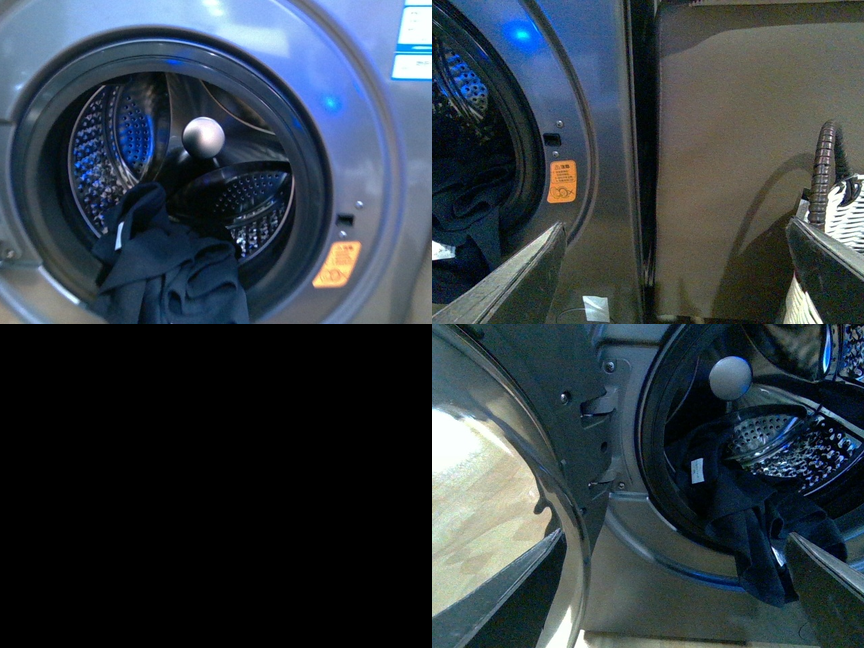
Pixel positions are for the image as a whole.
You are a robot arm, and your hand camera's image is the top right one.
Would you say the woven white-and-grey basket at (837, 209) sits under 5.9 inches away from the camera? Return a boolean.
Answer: False
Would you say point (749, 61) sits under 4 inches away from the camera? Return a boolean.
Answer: False
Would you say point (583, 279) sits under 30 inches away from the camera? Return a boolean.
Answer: True
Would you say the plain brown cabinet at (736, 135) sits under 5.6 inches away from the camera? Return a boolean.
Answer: False
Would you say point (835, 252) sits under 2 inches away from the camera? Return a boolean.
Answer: False
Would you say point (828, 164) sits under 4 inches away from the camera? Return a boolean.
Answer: False
